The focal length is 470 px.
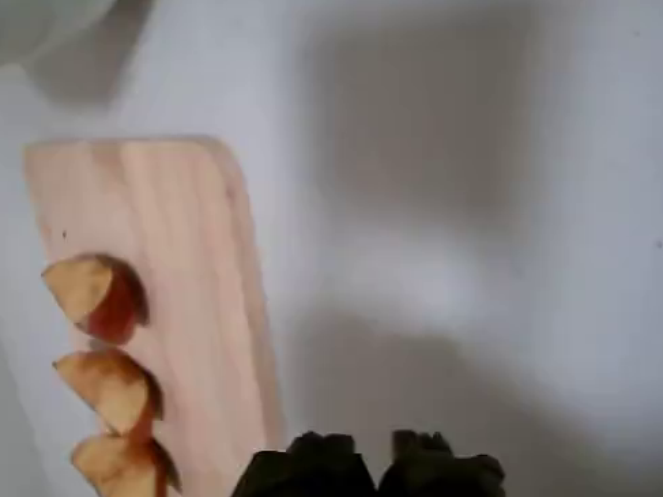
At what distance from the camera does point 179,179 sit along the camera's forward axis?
11.2 centimetres

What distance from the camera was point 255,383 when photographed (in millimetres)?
119

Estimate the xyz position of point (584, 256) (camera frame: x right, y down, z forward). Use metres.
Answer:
(0.036, 0.001, 0.073)

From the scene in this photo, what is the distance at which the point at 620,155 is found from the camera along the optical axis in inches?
2.65

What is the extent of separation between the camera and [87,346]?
0.191 m

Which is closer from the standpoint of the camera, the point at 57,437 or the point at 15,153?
the point at 15,153

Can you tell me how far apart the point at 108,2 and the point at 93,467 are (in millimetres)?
144

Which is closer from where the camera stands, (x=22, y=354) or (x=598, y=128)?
(x=598, y=128)

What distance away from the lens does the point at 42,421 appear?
27.1 cm

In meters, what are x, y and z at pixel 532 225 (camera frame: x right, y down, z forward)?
(0.030, -0.003, 0.076)

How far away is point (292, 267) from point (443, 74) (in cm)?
5.1

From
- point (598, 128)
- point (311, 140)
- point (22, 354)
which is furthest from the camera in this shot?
point (22, 354)

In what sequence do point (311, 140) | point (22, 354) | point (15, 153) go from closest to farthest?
point (311, 140)
point (15, 153)
point (22, 354)

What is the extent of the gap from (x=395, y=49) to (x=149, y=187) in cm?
7.4

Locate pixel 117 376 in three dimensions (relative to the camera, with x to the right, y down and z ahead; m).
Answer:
(-0.068, 0.041, 0.144)

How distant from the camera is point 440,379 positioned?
0.094 metres

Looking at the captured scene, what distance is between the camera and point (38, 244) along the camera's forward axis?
0.190 m

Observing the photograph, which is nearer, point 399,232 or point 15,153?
point 399,232

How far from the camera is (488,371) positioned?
8.8cm

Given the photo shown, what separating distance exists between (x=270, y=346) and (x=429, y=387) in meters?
0.041

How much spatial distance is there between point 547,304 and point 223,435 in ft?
0.321

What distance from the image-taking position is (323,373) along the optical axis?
0.112 m

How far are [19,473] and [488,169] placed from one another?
352 millimetres
